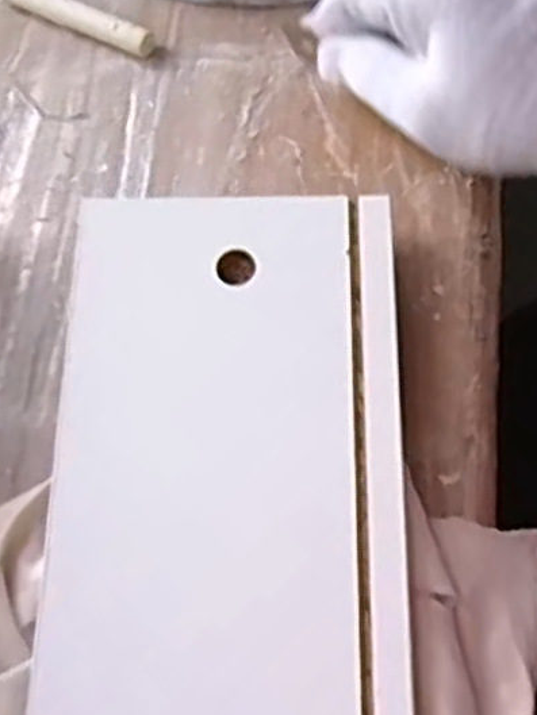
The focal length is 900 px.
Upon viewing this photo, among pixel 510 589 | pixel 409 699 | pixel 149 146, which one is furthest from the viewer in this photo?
pixel 149 146

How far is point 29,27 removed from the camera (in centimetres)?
41.7

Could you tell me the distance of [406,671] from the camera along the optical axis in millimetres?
303

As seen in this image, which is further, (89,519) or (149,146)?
(149,146)

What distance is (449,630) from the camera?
12.47 inches

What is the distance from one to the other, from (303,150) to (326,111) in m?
0.021

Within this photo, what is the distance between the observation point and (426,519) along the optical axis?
33.0cm

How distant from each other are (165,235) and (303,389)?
0.078 metres

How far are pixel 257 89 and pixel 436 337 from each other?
0.450ft

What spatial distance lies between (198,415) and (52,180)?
0.434 feet

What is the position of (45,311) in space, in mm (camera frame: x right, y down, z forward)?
(-89, -20, 381)

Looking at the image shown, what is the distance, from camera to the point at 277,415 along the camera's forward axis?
13.41 inches

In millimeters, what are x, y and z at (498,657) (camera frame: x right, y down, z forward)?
(81, 104, 326)

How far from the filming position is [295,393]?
0.341 m

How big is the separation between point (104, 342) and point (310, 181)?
111 millimetres

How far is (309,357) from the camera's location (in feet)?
1.117

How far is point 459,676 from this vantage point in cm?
31.1

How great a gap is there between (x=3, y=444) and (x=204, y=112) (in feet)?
0.521

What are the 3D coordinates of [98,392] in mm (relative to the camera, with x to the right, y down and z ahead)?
(-58, 11, 332)

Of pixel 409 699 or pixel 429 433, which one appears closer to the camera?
pixel 409 699

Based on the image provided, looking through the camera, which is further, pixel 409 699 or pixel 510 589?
pixel 510 589

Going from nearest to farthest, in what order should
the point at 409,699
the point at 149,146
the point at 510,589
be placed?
the point at 409,699 < the point at 510,589 < the point at 149,146

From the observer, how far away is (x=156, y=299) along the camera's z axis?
338 millimetres
